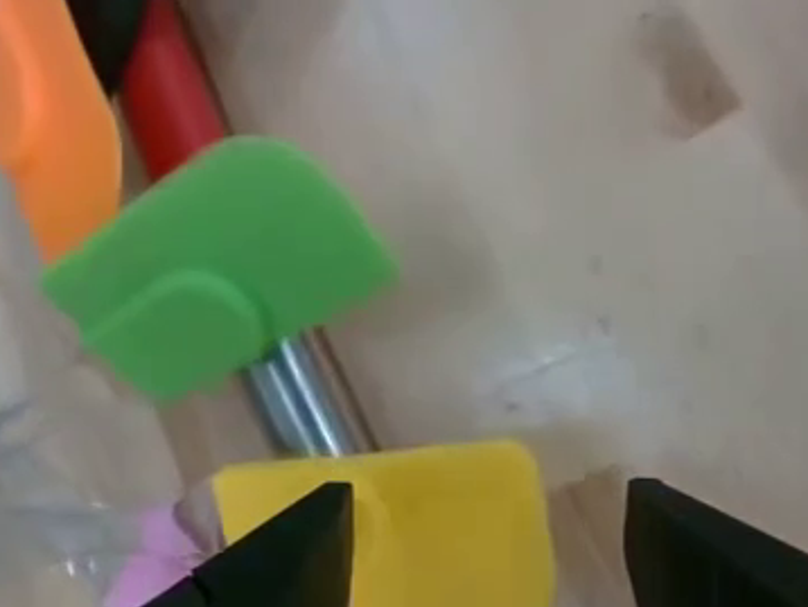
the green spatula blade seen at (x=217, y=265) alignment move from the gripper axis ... 0.044 m to the left, 0.036 m up
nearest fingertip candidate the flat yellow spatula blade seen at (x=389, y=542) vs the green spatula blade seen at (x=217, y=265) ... the flat yellow spatula blade
